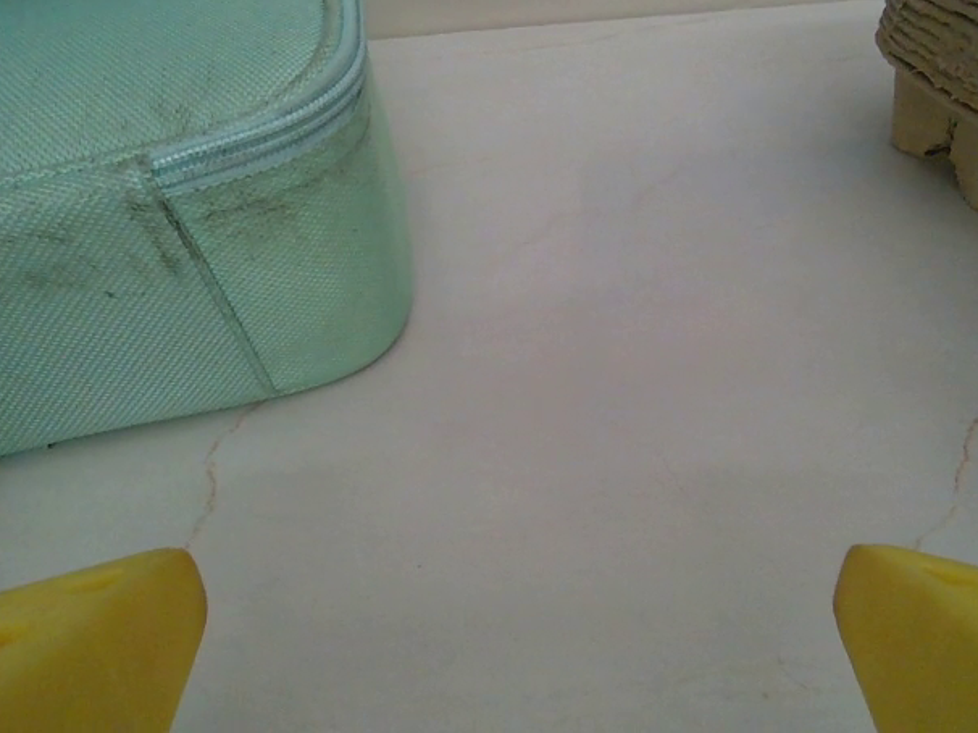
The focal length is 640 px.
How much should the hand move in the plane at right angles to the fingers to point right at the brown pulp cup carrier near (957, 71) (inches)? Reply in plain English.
You point straight at the brown pulp cup carrier near (957, 71) after moving 6 inches to the right and 2 inches up.
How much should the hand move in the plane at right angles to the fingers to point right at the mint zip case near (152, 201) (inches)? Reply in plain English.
You point straight at the mint zip case near (152, 201) after moving 3 inches to the left and 2 inches up.
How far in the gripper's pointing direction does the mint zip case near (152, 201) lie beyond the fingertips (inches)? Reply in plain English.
Along the tool axis, the mint zip case near (152, 201) sits beyond the tool tip by 3 inches.
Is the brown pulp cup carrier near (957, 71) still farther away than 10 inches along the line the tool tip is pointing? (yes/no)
No.
